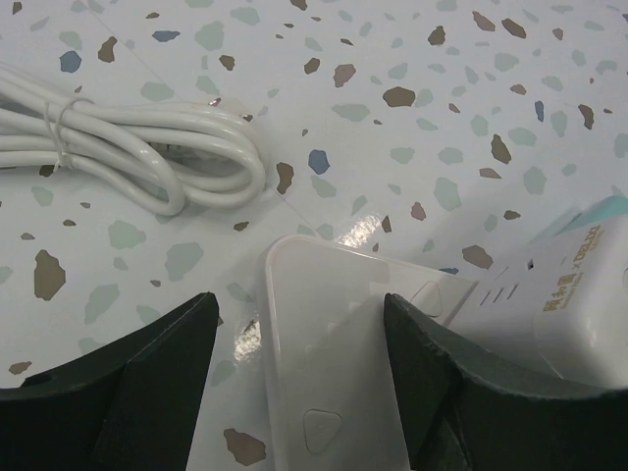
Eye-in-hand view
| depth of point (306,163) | 22 cm |
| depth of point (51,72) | 22 cm |
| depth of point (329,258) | 15 cm |
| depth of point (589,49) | 27 cm |
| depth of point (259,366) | 18 cm |
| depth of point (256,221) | 20 cm |
